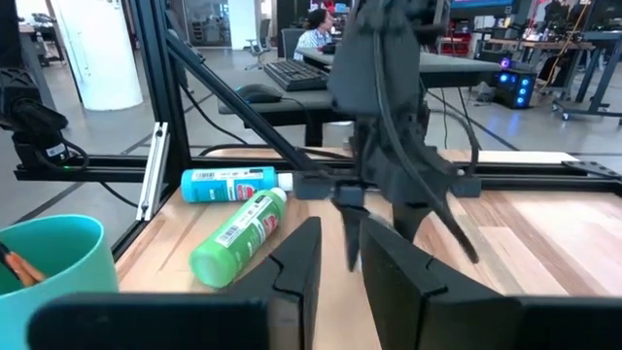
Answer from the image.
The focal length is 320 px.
(1) If a tape measure were stretched from the teal cup to the green bottle @ column 221, row 256, which way would it unroll in the image, right or left?
Solution: right
(2) From the camera's view, does the teal cup add to the count of things on the gripper's left side?
Solution: yes
